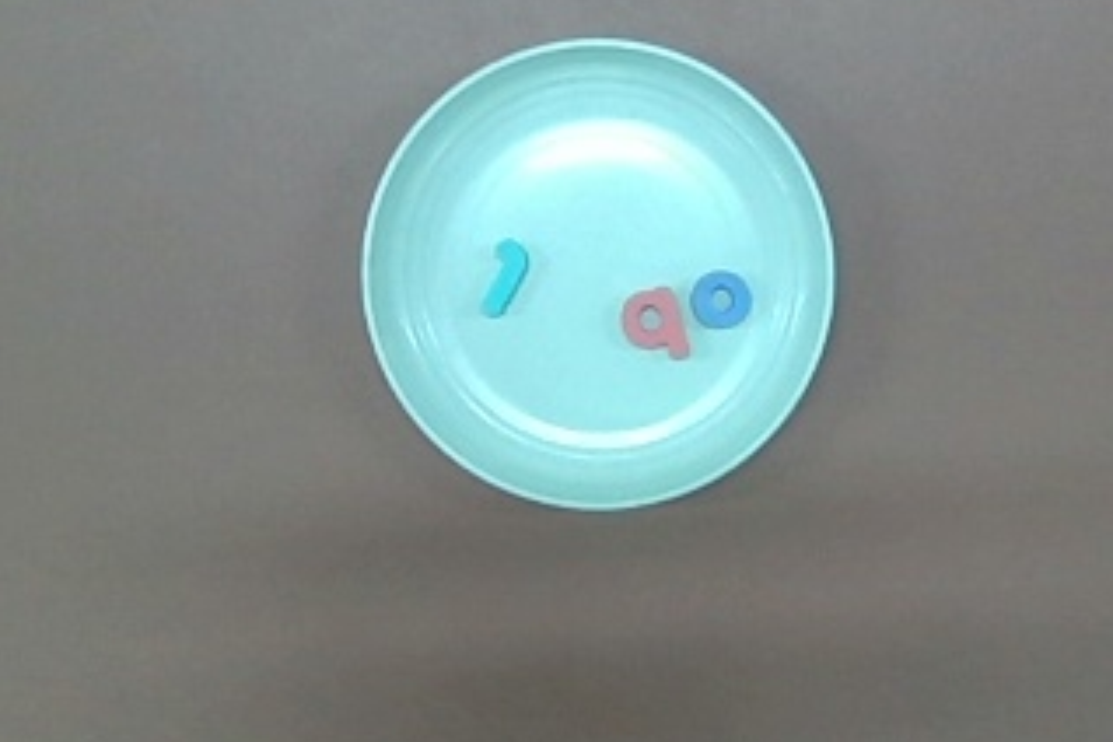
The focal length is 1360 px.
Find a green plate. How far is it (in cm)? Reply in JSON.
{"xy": [593, 236], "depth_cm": 58.8}
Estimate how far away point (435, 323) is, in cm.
58.4
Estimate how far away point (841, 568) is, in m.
0.614
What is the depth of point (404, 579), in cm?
61.0
